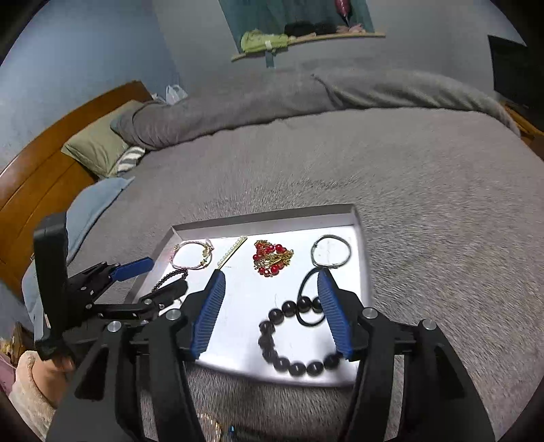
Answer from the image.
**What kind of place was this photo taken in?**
It looks like a bedroom, with the items laid out on a bed.

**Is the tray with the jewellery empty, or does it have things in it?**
The tray has several pieces of jewellery spread out in it.

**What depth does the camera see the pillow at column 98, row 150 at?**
~817mm

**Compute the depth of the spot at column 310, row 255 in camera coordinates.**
~239mm

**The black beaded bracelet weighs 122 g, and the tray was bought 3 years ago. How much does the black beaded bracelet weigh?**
The black beaded bracelet weighs 122 g.

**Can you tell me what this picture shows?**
Two dark gripper fingers reach toward a shallow white tray holding bracelets and other small jewellery, set on a grey-covered bed.

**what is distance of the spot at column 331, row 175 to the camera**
~346mm

